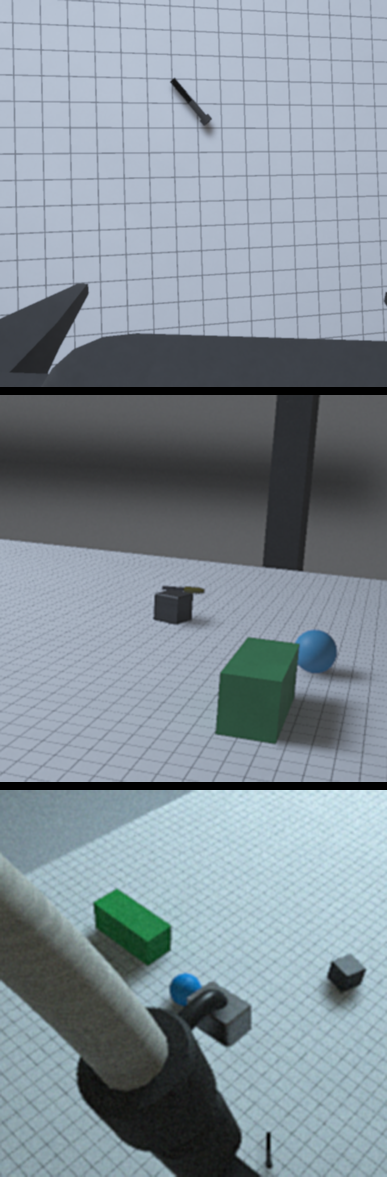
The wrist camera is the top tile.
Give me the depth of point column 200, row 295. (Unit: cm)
23.3
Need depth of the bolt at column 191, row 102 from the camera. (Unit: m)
0.229
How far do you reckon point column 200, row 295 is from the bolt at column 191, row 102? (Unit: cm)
13.0
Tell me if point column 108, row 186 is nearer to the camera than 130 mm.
no
